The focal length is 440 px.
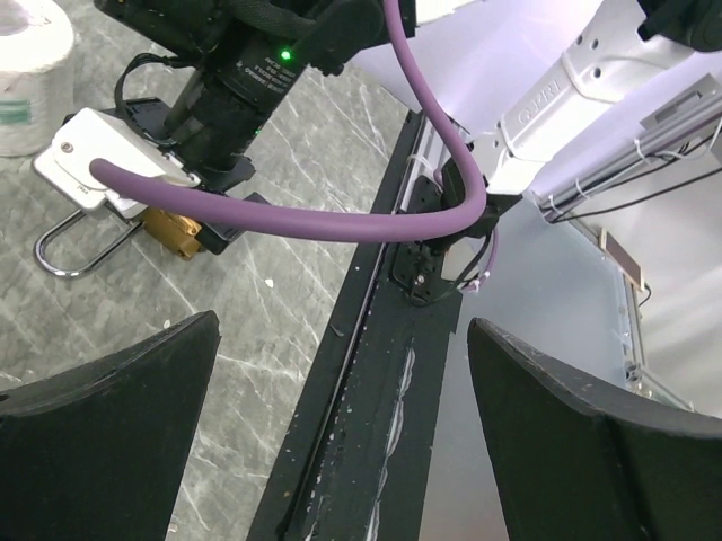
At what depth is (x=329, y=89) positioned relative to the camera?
0.622 meters

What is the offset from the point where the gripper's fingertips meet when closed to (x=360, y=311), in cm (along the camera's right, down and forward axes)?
(0.7, 2.5, 34.2)

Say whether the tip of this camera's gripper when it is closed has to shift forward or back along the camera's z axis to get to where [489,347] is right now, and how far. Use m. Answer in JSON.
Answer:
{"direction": "back", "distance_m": 0.026}

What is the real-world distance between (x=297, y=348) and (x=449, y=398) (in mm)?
191

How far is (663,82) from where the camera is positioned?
63.3cm

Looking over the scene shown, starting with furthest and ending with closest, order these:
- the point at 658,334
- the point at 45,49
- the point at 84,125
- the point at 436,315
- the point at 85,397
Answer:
the point at 658,334 > the point at 436,315 > the point at 45,49 > the point at 84,125 > the point at 85,397

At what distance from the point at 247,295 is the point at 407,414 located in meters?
0.204

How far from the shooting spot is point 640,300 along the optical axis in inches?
36.14

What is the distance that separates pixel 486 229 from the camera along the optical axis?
19.82 inches

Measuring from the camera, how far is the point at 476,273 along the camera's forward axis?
0.620 metres

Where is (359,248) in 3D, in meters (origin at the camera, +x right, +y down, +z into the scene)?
(0.000, -0.030, 0.529)

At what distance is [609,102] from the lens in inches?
14.27

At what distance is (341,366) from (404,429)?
0.298 feet

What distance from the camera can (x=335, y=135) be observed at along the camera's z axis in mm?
587

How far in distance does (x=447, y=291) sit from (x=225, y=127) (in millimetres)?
350

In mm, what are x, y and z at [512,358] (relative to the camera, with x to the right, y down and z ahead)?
(36, 20, 104)

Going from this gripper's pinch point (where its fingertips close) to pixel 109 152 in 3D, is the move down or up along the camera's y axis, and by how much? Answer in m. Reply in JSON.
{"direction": "up", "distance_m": 0.082}

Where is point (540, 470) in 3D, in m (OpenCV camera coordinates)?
(0.036, 0.040, 0.088)

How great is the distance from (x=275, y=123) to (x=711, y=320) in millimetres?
1178

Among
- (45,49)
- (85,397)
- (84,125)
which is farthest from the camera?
(45,49)

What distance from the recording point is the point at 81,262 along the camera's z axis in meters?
0.350

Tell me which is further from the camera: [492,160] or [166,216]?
[492,160]

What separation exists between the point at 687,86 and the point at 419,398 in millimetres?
597

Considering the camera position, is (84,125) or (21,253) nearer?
(84,125)

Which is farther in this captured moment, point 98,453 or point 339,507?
point 339,507

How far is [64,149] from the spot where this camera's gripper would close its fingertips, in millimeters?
185

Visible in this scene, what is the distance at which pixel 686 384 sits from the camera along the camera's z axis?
52.08 inches
